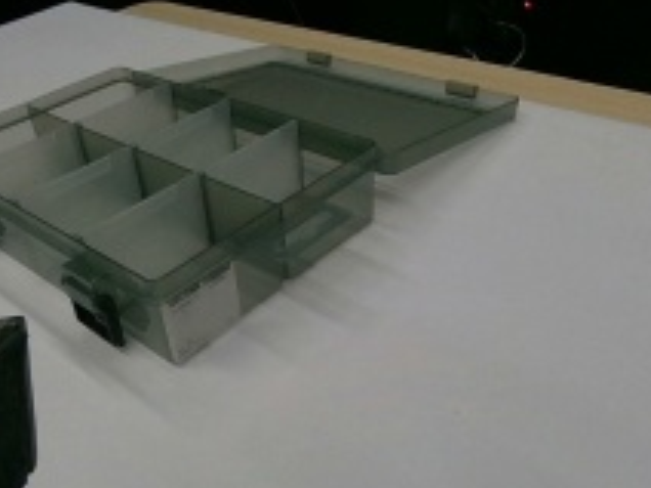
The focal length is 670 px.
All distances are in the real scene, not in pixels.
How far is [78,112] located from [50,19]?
13.03 inches

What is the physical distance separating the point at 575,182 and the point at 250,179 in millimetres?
163

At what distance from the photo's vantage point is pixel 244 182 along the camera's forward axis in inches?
12.34

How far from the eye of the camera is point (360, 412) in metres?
0.228

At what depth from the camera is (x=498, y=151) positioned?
37.6 centimetres

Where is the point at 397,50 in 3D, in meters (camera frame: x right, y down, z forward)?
(0.060, -0.162, 0.578)

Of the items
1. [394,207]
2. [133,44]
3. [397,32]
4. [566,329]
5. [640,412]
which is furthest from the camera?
[397,32]

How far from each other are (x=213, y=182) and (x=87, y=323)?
3.11 inches

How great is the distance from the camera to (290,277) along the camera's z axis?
0.946ft

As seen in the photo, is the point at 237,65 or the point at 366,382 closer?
the point at 366,382

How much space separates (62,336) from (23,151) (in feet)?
0.354

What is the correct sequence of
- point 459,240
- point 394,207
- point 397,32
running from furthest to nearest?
point 397,32 → point 394,207 → point 459,240

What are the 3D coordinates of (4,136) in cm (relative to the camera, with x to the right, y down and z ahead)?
(-17.7, -5.9, 36.3)

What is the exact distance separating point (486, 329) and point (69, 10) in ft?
1.969

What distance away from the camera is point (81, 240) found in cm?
25.0

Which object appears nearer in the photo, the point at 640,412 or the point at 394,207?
the point at 640,412

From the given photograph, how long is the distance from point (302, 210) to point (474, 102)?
0.637 feet

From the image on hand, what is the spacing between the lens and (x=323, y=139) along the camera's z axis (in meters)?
0.323

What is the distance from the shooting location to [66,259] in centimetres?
26.3

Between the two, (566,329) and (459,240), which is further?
(459,240)

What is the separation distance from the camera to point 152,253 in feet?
0.927

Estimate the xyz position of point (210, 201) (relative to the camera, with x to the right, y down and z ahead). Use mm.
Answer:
(-51, -19, 294)

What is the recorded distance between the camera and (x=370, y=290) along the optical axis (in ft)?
0.934
